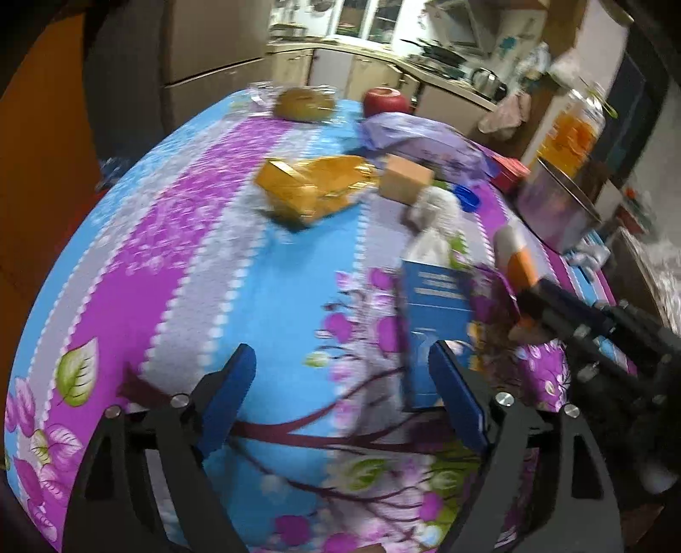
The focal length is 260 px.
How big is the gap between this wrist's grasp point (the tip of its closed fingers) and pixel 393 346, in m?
0.038

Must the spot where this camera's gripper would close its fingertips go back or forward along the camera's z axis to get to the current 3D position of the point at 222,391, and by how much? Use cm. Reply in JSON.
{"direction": "back", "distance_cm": 5.3}

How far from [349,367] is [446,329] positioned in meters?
0.066

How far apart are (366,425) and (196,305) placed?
0.120 m

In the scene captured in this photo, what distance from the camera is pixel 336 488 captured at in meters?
0.099

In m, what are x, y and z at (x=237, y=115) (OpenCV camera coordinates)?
(-0.160, -0.251, 0.313)

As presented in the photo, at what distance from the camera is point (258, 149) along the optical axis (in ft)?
0.842

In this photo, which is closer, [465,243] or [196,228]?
[196,228]

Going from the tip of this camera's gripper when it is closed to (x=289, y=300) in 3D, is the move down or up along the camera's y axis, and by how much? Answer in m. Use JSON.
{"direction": "up", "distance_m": 0.023}

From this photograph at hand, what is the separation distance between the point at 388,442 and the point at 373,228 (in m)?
0.160

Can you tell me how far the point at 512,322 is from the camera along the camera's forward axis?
0.610 feet

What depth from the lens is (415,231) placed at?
22.2 cm

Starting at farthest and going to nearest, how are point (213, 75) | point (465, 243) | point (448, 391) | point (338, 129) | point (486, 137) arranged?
point (486, 137)
point (213, 75)
point (338, 129)
point (465, 243)
point (448, 391)

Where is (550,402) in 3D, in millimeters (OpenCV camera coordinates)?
(170, 100, 145)

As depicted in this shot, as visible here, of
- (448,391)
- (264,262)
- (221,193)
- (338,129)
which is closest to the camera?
(448,391)

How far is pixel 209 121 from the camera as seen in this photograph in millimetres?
293

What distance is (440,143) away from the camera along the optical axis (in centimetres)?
25.3

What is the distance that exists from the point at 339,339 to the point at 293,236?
85 mm

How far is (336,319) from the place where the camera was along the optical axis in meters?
0.156

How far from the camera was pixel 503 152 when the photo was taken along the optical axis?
3.664 feet

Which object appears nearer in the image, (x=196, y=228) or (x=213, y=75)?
(x=196, y=228)

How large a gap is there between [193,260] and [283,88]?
1.100 feet

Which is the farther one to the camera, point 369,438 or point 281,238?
point 281,238

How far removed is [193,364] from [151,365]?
0.028m

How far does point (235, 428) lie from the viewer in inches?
4.21

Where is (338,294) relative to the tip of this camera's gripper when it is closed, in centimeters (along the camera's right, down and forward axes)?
(-0.3, -2.6, 3.6)

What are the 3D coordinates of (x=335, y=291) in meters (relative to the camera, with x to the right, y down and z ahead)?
(-0.005, 0.007, 0.168)
